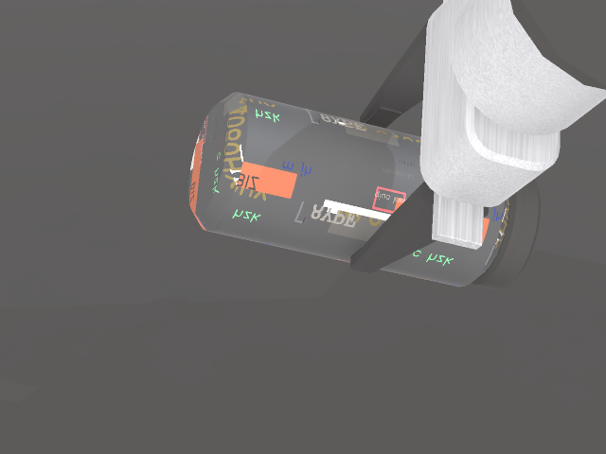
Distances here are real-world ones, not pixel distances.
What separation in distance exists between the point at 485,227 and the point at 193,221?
0.789 feet

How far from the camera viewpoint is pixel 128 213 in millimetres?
1106

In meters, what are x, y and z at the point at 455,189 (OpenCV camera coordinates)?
(0.059, -0.014, 0.797)

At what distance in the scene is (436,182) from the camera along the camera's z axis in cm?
79.8

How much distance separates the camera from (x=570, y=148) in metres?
1.175

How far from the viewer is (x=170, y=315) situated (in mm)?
1001

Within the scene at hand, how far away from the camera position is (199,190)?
2.918 ft

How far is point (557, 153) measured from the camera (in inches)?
30.78

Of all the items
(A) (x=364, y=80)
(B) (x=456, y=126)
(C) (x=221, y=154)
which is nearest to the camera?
(B) (x=456, y=126)

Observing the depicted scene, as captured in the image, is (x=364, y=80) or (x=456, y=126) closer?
(x=456, y=126)

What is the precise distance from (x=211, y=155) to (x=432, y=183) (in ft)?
0.401

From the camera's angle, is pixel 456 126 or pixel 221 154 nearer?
pixel 456 126

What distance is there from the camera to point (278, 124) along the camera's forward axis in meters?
0.872

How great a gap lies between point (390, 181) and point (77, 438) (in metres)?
0.177

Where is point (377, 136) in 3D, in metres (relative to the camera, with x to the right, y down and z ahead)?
(0.032, -0.039, 0.893)

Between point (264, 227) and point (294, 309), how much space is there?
5.29 inches

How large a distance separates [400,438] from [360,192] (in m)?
0.110

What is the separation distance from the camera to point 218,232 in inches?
34.81

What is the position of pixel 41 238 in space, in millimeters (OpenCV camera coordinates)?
(-137, 6, 1079)

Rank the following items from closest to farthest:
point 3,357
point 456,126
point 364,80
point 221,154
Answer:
point 456,126, point 221,154, point 3,357, point 364,80

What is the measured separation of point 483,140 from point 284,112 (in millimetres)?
134

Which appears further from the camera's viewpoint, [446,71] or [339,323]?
[339,323]

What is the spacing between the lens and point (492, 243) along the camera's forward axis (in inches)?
35.45
